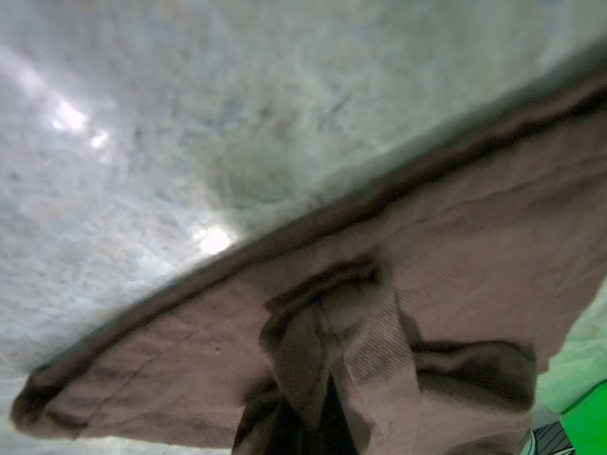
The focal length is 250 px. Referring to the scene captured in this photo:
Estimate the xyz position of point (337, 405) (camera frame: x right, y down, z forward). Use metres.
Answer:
(0.010, 0.048, 0.073)

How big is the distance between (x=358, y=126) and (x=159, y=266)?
59mm

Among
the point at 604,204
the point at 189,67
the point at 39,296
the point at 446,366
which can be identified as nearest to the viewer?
the point at 189,67

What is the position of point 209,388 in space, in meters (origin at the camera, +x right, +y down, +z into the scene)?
(-0.038, 0.062, 0.104)

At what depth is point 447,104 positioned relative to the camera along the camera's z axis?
0.056m

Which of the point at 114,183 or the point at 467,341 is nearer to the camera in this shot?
the point at 114,183

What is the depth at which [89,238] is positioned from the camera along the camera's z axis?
5.8 cm

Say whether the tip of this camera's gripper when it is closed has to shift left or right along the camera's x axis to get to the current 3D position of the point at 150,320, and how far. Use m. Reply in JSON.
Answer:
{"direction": "left", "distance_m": 0.046}

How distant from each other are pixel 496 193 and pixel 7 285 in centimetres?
12.7

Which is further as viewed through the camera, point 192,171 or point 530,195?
point 530,195

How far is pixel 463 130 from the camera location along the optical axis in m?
0.060

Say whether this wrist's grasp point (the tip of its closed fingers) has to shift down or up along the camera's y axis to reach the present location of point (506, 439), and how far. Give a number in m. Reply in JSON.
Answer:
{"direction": "down", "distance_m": 0.168}

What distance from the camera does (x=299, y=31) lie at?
43mm

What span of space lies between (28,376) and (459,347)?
0.180 m

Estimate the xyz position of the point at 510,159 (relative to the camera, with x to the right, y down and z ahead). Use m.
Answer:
(0.053, -0.016, 0.065)

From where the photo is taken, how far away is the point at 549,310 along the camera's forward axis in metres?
0.132

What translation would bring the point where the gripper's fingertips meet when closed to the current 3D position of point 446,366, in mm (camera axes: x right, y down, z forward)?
(75, 15, 39)

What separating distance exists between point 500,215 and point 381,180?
0.144 feet

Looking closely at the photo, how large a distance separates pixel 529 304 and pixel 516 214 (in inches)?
2.86

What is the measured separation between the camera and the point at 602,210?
8.7 cm

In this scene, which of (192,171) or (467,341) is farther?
(467,341)

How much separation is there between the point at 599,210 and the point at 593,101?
0.045m

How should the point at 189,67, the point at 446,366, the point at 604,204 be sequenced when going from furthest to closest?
the point at 446,366, the point at 604,204, the point at 189,67

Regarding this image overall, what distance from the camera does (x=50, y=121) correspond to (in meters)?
0.043

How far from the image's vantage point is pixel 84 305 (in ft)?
0.229

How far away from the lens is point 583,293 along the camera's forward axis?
12.8 cm

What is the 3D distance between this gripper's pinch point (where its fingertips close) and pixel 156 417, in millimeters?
71
